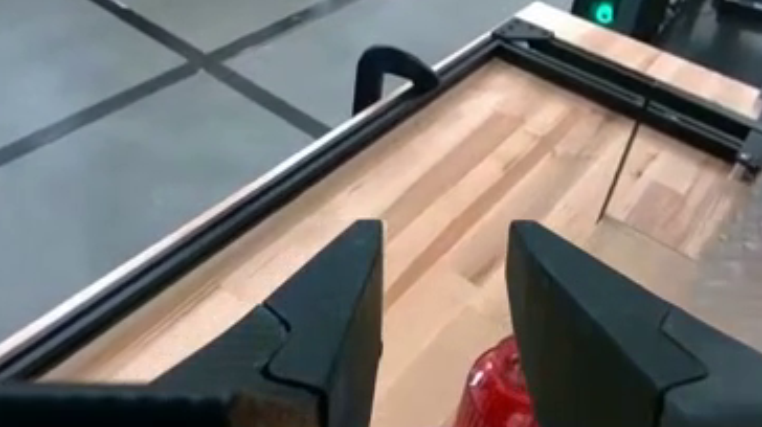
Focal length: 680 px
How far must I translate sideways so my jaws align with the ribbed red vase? 36 millimetres to the right
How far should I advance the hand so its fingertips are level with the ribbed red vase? 141 millimetres
